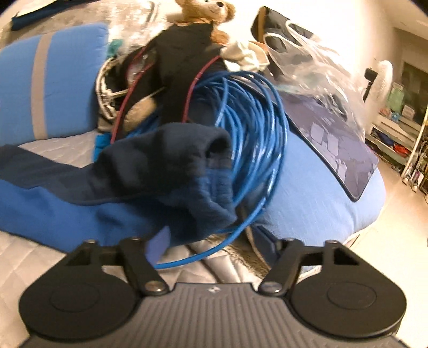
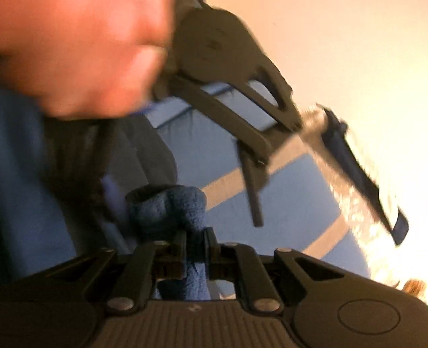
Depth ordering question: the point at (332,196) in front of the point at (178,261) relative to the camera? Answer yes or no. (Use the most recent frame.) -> no
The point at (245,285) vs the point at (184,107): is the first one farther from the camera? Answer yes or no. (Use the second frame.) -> no
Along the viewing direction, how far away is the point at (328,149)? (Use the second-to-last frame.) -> 0.266 m.
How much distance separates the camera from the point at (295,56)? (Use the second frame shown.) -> Approximately 0.811 m.
